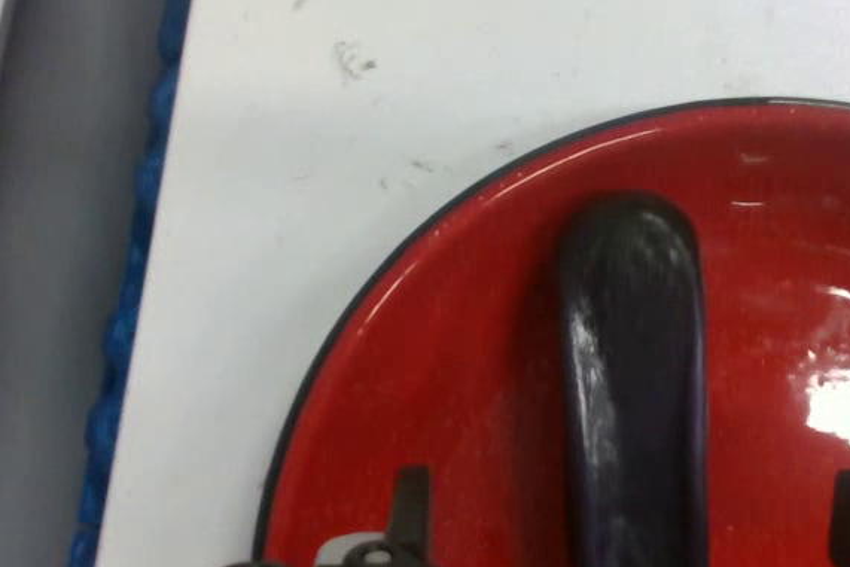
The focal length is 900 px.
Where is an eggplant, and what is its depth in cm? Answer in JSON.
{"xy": [633, 363], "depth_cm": 22.9}
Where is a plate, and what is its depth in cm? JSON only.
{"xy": [433, 363], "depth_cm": 25.3}
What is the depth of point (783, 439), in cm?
24.3
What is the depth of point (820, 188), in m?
0.245
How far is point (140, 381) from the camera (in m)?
0.268
